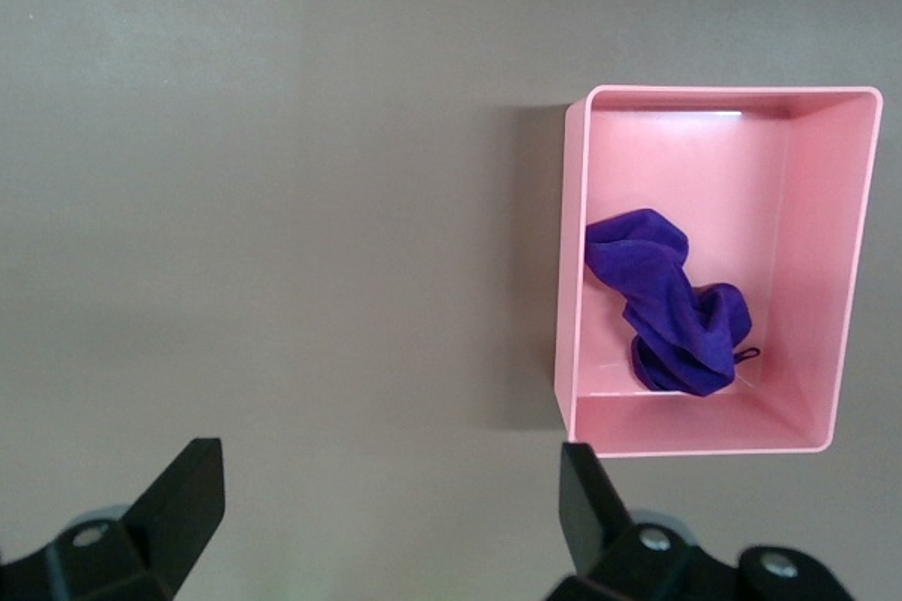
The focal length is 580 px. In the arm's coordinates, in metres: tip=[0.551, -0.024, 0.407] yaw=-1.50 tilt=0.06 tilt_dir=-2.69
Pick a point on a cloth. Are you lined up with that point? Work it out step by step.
Cloth: pixel (673, 301)
Going straight down, the gripper lands at: (411, 236)
Offset right in the picture ≈ 0.239 m
Offset up in the picture ≈ -0.056 m
Picture right, in the arm's axes = (cos(yaw), sin(yaw)) = (cos(-1.50), sin(-1.50)) = (0.071, -0.997)
Picture up, in the arm's axes = (-sin(yaw), cos(yaw)) = (0.997, 0.071)
Move = offset right × picture right + offset up × picture up = 0.239 × (0.071, -0.997) + (-0.056) × (0.997, 0.071) = (-0.039, -0.242) m
Goal = tip + move = (0.551, -0.024) + (-0.039, -0.242) = (0.512, -0.266) m
Length of the move = √((-0.039)² + (-0.242)²) = 0.245 m
Lined up (within 0.02 m)? 0.245 ≥ 0.02, so no
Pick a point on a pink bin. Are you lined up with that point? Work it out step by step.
Pink bin: pixel (568, 318)
Going straight down, the gripper lands at: (411, 236)
Offset right in the picture ≈ 0.141 m
Offset up in the picture ≈ -0.069 m
Picture right, in the arm's axes = (cos(yaw), sin(yaw)) = (cos(-1.50), sin(-1.50)) = (0.071, -0.997)
Picture up, in the arm's axes = (-sin(yaw), cos(yaw)) = (0.997, 0.071)
Move = offset right × picture right + offset up × picture up = 0.141 × (0.071, -0.997) + (-0.069) × (0.997, 0.071) = (-0.059, -0.145) m
Goal = tip + move = (0.551, -0.024) + (-0.059, -0.145) = (0.492, -0.169) m
Length of the move = √((-0.059)² + (-0.145)²) = 0.157 m
Lined up (within 0.02 m)? 0.157 ≥ 0.02, so no
